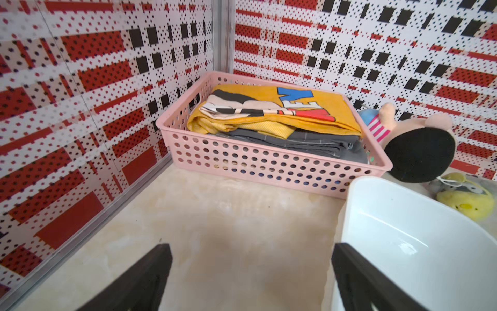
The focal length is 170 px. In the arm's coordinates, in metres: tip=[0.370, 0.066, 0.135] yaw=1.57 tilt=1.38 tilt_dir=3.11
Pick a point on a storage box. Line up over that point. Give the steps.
Storage box: at (206, 153)
Going straight down, the gripper lands: below the picture
Offset right in the picture: about -0.059 m
Offset up in the picture: about 0.170 m
Picture right, in the arm's axes = (cos(yaw), sin(yaw)) = (cos(1.57), sin(1.57)) = (0.001, 1.000)
Picture up, in the arm's axes = (-sin(yaw), cos(yaw)) = (-1.000, 0.001)
Move = offset right * picture right + offset up * picture up = -0.059 * (0.001, 1.000) + 0.170 * (-1.000, 0.001) = (-0.170, -0.059) m
Target = tip + move = (0.370, 0.066) + (-0.170, -0.059) = (0.200, 0.007) m
Length of the move = sqrt((-0.170)^2 + (-0.059)^2) = 0.180 m
Lined up before moving (within 0.02 m)? 0.180 >= 0.02, so no
